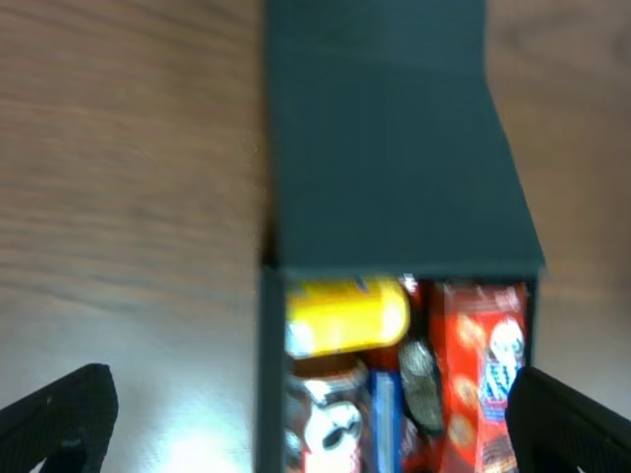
**How far back from the lens is the surface at 167,331, in mm? No need to be exact. Just the number.**
316

**Camera distance of the surface at 565,158, in mm? No need to be exact. Just the number.**
419

**Could you estimate how far the surface at 354,36 is from the camera, in mm? No need to be exact. Just the number.**
342

**Tell me the distance from the viewpoint to the surface at 560,447. Report lengths in mm. No need to be exact. Just the number.**
76

**Depth reading at the surface at 58,167, in mm? No need to be exact. Just the number.**
286

**Can you tell how far the surface at 421,292 is from the camera, in mm? No need to be exact. Just the number.**
328

**Depth reading at the surface at 95,176, in mm? No need to be exact. Just the number.**
293

**How far do you reckon the surface at 167,331 is from the surface at 95,176, in mm? No need to be exact. Just the number.**
123

